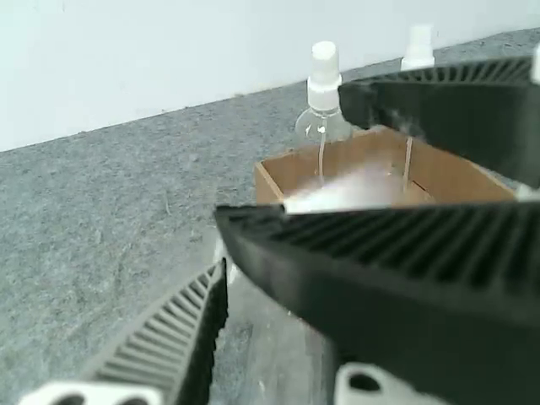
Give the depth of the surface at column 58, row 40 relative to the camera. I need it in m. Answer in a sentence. Relative to the camera, the surface at column 58, row 40 sits at a depth of 0.368 m.
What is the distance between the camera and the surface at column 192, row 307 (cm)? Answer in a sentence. Measured from the camera, the surface at column 192, row 307 is 9.8 cm away.
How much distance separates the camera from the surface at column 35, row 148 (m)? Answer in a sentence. The surface at column 35, row 148 appears at a camera distance of 0.382 m.
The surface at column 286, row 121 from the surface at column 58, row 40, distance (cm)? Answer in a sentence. The estimated distance from the surface at column 58, row 40 to the surface at column 286, row 121 is 23.3 cm.
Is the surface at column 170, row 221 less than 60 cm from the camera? yes
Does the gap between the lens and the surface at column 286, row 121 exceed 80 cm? no
